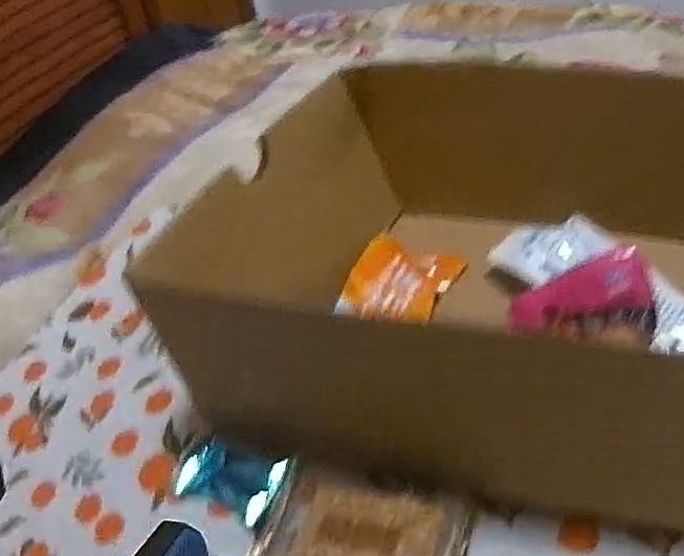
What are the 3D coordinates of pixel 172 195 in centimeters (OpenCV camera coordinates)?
(-17.6, -8.6, 64.7)

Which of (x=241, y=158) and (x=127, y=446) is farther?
(x=241, y=158)

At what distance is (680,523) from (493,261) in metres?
0.209

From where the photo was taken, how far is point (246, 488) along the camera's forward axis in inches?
12.71

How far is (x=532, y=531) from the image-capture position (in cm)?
27.3

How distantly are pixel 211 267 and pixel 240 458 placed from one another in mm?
104

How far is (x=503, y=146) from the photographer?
0.426m

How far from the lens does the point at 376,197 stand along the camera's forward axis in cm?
47.3

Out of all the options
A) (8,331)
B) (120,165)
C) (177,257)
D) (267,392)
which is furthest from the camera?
(120,165)

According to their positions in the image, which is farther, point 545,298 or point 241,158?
point 241,158

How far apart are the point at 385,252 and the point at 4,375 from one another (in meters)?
0.323

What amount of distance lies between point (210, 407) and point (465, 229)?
23.0 cm

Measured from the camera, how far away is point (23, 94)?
0.815 m

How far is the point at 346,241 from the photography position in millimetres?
442

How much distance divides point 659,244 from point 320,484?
279mm

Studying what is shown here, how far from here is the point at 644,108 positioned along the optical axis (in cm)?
36.0

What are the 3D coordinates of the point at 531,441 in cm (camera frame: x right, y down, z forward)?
(7.4, 6.4, 24.0)

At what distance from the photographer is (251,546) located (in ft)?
0.973

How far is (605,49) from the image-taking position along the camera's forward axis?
0.767 m

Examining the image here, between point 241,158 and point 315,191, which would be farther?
point 241,158

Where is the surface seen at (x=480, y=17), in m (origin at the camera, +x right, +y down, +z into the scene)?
(0.195, -0.404, 0.918)

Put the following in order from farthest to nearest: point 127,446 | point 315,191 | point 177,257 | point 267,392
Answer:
point 315,191, point 127,446, point 177,257, point 267,392

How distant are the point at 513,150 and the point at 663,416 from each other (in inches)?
10.30
